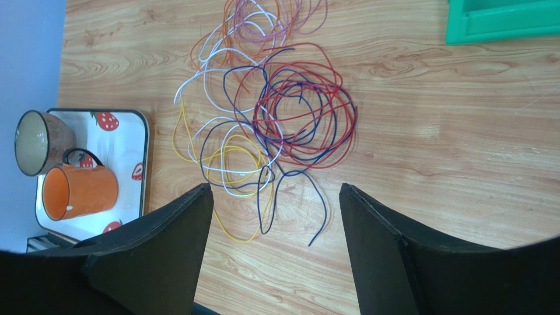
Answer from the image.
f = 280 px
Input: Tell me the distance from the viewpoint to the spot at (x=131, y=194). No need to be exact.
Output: The range from the camera to the spot at (x=131, y=194) is 51 centimeters.
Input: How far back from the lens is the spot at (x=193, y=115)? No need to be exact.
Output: The z-distance from the camera to the spot at (x=193, y=115) is 45 centimeters.
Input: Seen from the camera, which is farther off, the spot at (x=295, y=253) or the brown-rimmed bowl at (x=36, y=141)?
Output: Out of the spot at (x=295, y=253) and the brown-rimmed bowl at (x=36, y=141), the one further from the camera is the brown-rimmed bowl at (x=36, y=141).
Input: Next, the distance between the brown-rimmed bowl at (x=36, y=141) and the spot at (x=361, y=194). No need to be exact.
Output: The brown-rimmed bowl at (x=36, y=141) and the spot at (x=361, y=194) are 67 centimeters apart.
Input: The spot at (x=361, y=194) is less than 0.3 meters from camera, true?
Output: yes
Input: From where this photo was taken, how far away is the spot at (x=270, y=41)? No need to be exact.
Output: The z-distance from the camera to the spot at (x=270, y=41) is 39 centimeters.
